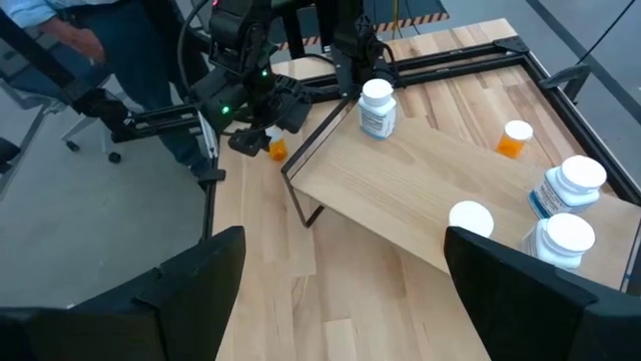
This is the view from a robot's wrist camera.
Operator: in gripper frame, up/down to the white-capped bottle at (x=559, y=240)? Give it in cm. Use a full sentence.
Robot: The end-effector-frame vertical offset from the gripper line to the white-capped bottle at (x=559, y=240) comes out to 10.3 centimetres down.
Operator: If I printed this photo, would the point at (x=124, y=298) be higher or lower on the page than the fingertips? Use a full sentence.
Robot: In the photo, the point at (x=124, y=298) appears lower than the fingertips.
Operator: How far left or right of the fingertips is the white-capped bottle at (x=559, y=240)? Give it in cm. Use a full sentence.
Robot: The lateral move that lines the hand up with the white-capped bottle at (x=559, y=240) is 21.8 centimetres right.
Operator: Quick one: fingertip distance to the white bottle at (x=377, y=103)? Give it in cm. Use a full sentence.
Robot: The distance from the fingertips to the white bottle at (x=377, y=103) is 36.9 centimetres.
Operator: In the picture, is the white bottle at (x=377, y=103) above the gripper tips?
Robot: Yes.
